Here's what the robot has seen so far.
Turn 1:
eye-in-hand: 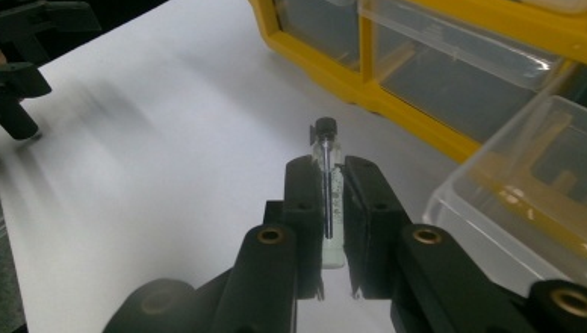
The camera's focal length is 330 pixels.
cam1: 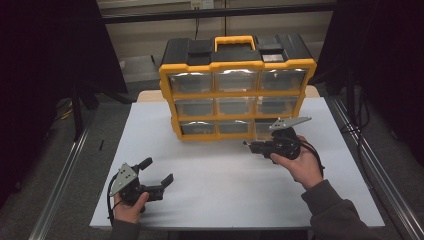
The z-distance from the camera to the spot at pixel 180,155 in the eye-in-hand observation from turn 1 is 11.5 inches.
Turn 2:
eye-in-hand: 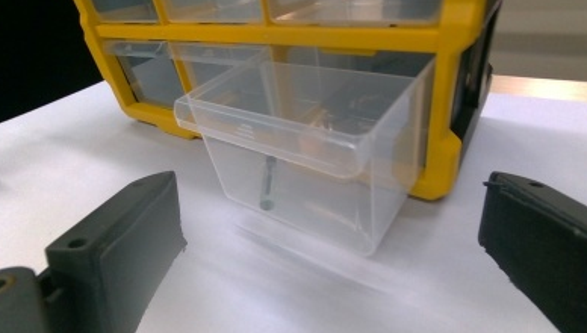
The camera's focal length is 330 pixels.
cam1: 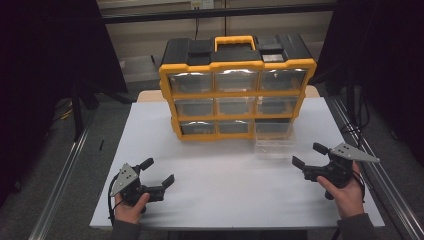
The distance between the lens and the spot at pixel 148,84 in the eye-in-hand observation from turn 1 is 14.1 inches.
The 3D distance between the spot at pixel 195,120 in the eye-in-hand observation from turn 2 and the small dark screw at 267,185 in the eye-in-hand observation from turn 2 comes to 2.1 inches.
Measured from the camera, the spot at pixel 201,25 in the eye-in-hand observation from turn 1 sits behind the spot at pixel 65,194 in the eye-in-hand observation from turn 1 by 4.8 inches.
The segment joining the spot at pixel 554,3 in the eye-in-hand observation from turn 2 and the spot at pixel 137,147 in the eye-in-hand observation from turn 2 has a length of 51.4 inches.
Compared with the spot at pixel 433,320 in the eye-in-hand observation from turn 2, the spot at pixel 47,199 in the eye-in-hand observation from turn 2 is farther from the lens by 5.7 inches.
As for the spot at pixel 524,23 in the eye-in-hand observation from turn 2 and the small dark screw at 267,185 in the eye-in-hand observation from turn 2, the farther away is the spot at pixel 524,23 in the eye-in-hand observation from turn 2.
